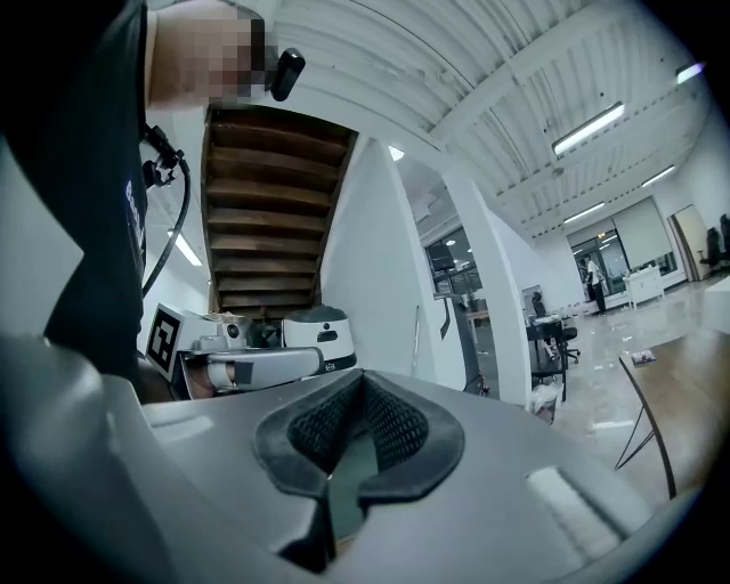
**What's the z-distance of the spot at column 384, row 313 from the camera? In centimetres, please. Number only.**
114.4

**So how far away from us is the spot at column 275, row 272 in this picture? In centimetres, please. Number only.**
183.9

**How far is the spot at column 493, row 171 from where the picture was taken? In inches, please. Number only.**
72.1

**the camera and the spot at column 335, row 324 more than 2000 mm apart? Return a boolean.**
false

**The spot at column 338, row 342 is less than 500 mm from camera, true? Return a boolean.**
false

